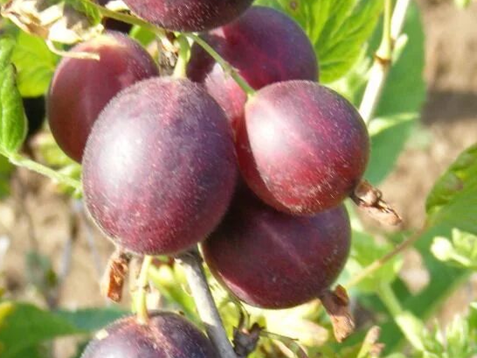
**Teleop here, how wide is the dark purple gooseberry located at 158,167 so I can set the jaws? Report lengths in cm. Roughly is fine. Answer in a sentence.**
I'd put it at 2 cm.

